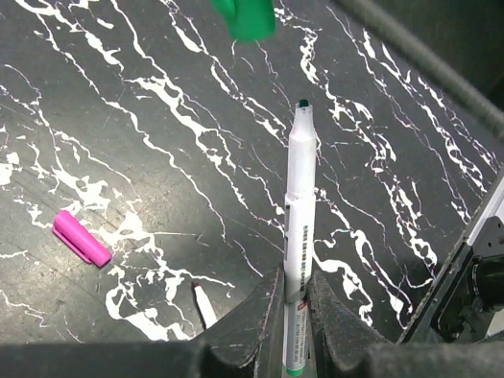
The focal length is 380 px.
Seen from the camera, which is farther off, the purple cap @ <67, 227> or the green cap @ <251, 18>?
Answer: the purple cap
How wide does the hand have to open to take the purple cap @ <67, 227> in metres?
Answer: 0.016 meters
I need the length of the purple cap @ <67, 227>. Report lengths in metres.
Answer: 0.041 meters
